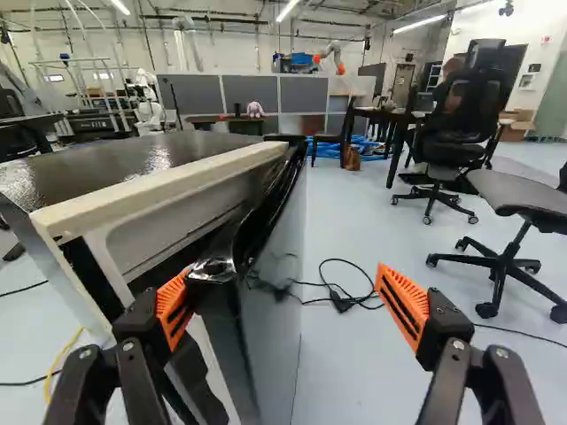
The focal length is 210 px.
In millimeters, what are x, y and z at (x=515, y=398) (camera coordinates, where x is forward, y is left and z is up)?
(79, -89, -71)

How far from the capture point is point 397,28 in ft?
20.113

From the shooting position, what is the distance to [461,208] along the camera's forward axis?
5.976ft

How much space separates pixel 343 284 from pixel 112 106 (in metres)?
5.983

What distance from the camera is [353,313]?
39.39 inches

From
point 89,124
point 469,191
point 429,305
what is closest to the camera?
point 429,305

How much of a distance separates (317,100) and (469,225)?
2984mm

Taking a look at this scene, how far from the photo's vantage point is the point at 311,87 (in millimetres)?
3475

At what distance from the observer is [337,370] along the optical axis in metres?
0.780

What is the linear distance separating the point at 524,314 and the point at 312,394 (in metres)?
1.123

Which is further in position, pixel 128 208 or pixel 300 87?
pixel 300 87

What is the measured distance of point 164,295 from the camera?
0.446 ft

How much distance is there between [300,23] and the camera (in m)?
5.918

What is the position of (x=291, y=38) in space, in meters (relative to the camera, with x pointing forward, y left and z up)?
(6.059, -0.002, 5.282)

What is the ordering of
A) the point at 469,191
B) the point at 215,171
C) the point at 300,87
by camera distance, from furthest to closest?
the point at 300,87 > the point at 469,191 > the point at 215,171

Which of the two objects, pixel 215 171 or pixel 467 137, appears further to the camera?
pixel 467 137

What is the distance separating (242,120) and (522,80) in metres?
5.879

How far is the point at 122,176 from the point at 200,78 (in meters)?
3.306

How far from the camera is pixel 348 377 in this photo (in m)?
0.760

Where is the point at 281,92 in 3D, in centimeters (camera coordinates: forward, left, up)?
(333.8, 16.7, 203.1)

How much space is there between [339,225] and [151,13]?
23.057 ft

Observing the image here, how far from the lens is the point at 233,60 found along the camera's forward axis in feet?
20.054

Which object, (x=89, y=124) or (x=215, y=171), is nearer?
(x=215, y=171)
